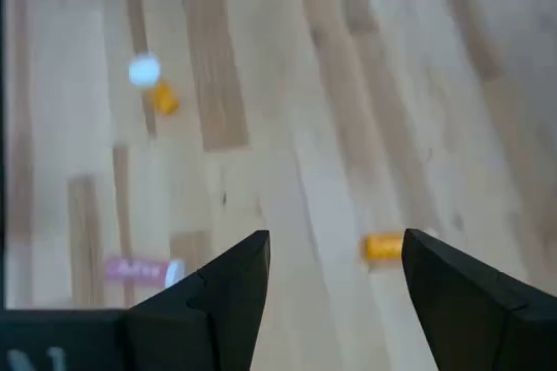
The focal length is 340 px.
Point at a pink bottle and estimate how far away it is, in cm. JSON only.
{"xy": [142, 270], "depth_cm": 30.2}
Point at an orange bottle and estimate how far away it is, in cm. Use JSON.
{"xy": [384, 245], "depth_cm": 30.6}
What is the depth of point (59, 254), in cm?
30.2
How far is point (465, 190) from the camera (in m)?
0.342
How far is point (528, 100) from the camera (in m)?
0.373
